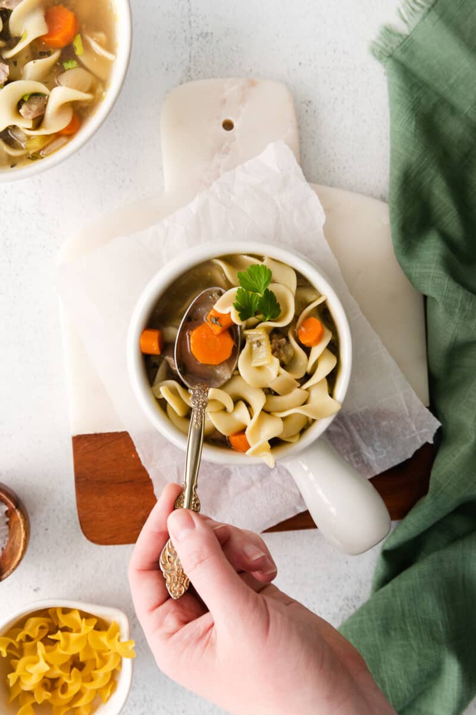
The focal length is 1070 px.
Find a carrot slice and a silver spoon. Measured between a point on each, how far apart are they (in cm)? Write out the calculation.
Carrot slice: at (210, 344), depth ≈ 60.8 cm
Silver spoon: at (196, 430), depth ≈ 58.4 cm
Difference in the image plane ≈ 4.8 cm
Depth difference = 60.8 - 58.4 = 2.4 cm
Total distance = sqrt(difference in the image plane^2 + depth difference^2) = sqrt(4.8^2 + 2.4^2) = 5.4 cm
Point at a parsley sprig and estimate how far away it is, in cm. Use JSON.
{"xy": [256, 294], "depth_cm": 59.1}
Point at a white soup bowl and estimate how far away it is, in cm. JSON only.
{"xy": [303, 457], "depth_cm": 60.0}
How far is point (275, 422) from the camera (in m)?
0.60
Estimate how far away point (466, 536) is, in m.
0.68
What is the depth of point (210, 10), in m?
0.68
